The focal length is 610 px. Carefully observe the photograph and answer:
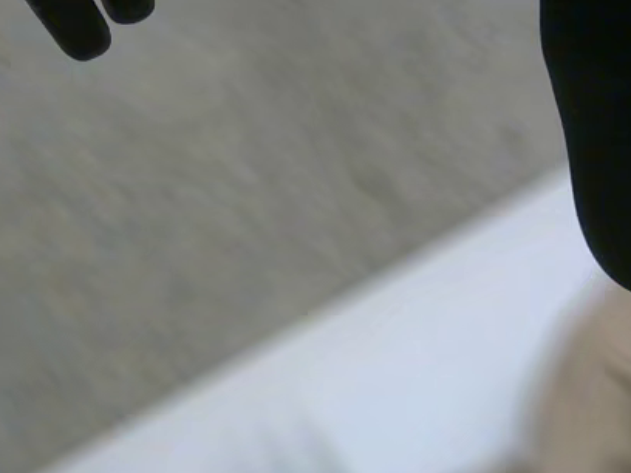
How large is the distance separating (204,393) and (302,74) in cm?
33.6

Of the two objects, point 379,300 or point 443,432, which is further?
point 379,300

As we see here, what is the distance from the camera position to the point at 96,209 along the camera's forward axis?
0.59 meters

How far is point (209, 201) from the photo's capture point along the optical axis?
61.7cm

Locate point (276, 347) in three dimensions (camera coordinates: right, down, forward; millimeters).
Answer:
(-41, 114, 638)

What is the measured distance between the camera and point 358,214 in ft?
2.21

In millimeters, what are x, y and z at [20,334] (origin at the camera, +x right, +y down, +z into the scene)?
(-284, 94, 587)

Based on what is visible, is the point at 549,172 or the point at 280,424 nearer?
the point at 280,424

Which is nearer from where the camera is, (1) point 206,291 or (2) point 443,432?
(2) point 443,432

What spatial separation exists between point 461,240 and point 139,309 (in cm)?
35.3

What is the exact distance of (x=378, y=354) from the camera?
0.56 metres

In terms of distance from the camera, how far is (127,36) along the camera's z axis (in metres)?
0.56

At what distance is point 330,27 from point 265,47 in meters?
0.07

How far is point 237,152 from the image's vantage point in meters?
0.61

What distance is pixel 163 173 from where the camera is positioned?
59.8cm

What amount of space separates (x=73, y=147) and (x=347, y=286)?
1.058 feet

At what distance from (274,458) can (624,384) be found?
0.872 feet

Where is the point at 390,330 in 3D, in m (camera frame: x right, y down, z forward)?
(0.071, 0.088, 0.583)

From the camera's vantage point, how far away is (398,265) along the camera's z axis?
27.61 inches

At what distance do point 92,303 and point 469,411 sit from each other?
0.37m

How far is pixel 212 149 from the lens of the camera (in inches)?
23.91
